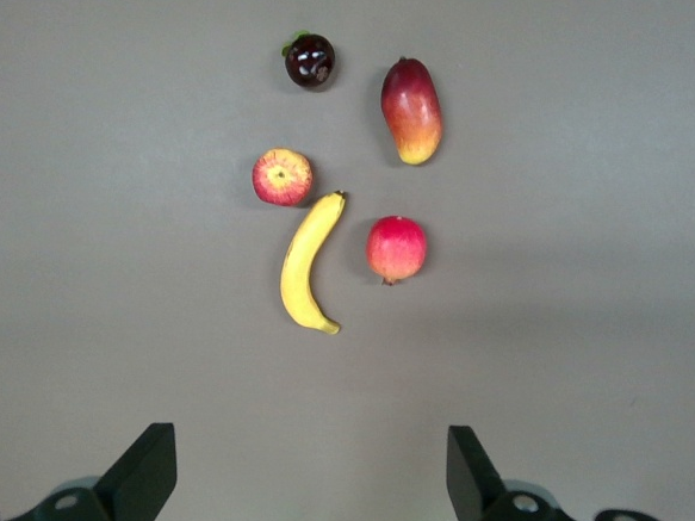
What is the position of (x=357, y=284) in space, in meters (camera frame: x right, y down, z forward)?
(0.013, 0.033, 0.637)

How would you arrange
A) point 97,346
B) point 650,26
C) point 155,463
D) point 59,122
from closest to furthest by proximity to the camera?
point 155,463 < point 650,26 < point 59,122 < point 97,346

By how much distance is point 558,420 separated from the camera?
2.140ft

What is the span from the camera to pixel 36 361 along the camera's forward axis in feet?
2.21

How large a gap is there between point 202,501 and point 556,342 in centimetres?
57.8

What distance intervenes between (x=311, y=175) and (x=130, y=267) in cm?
29.6

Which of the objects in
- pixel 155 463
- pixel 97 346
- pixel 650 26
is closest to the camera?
pixel 155 463

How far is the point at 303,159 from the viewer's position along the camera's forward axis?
1.856ft

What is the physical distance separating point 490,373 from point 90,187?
0.61m

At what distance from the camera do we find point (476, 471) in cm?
12.0

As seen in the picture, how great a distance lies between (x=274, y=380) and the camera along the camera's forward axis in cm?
66.3

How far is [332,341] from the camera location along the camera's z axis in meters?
0.65

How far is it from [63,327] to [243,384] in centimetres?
27.8

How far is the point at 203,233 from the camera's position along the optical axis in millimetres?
636

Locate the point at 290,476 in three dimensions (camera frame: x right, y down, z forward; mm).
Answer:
(-86, 326, 684)

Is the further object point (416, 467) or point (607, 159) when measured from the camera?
point (416, 467)

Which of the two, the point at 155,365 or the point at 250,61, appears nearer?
the point at 250,61

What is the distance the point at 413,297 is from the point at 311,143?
248 millimetres

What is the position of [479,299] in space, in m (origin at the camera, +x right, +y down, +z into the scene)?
(0.181, 0.054, 0.633)

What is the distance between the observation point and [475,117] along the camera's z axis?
60.0 cm

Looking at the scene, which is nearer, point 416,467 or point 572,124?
point 572,124

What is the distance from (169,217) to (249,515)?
0.47 meters

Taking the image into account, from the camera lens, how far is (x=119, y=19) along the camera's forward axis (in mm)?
601
